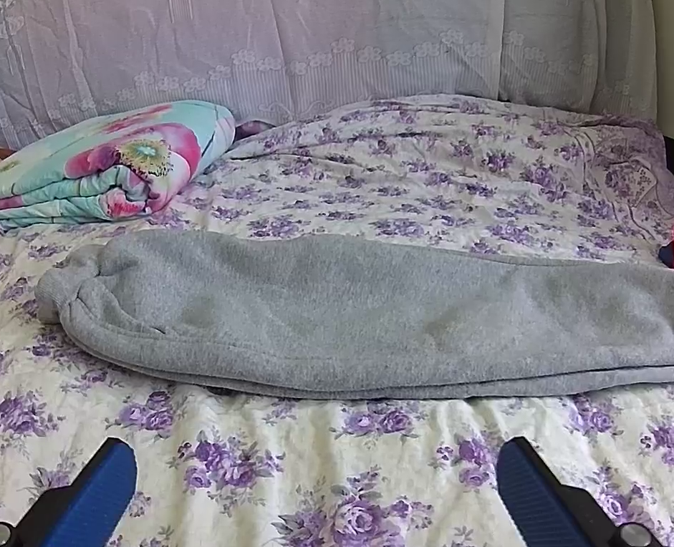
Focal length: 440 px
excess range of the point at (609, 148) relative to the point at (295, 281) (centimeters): 37.3
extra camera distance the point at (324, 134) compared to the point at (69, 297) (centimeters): 54.2
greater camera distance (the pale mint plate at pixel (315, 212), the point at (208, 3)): no pale mint plate in view
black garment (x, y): not visible
